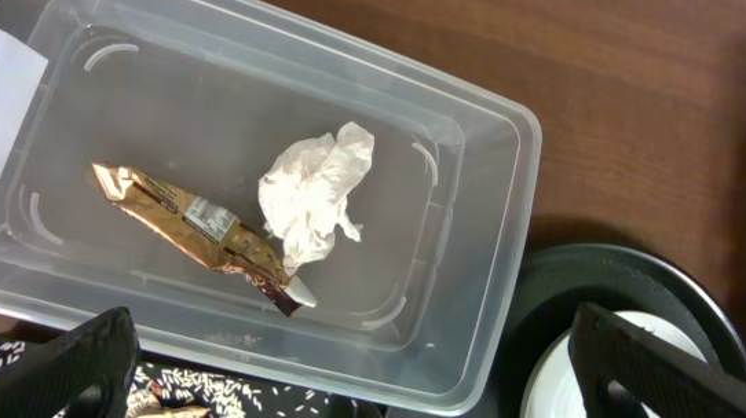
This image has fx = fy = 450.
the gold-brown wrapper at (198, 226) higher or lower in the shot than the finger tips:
higher
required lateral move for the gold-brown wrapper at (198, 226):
left
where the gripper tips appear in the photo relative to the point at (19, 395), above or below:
above
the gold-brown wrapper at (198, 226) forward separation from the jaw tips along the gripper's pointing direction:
18.1 cm
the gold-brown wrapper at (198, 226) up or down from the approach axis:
down
